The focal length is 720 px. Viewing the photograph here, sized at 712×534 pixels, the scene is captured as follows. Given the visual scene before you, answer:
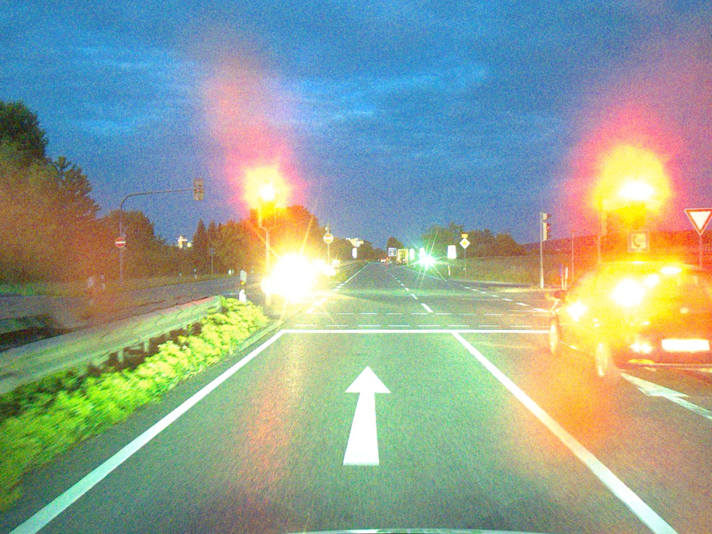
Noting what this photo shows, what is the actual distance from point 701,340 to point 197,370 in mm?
6226

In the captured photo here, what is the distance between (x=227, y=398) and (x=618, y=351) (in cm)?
458

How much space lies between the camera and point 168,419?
21.9 feet

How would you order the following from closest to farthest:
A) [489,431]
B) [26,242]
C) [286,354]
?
1. [489,431]
2. [286,354]
3. [26,242]

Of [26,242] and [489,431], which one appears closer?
[489,431]

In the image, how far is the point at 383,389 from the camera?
8353 mm

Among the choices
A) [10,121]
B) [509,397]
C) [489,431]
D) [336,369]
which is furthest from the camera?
[10,121]

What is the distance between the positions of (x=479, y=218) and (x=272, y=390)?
161ft

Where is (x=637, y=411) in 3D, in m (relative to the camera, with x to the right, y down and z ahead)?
(2.85, 1.39, 7.16)

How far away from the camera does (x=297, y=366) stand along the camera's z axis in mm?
10108

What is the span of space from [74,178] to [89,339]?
45.6 m

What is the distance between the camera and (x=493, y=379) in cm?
909

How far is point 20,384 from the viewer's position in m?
5.87

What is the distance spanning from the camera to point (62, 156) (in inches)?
1955

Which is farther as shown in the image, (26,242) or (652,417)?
(26,242)

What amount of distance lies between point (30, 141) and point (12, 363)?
155 ft

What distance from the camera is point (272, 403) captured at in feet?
24.6

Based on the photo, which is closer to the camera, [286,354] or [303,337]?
[286,354]

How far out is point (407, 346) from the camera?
492 inches

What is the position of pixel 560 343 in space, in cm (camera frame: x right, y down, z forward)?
(320, 114, 1114)

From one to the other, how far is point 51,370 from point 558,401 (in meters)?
5.00

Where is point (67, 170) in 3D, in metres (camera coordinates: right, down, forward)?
(-19.35, -6.21, 49.21)

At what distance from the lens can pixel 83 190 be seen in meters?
49.5
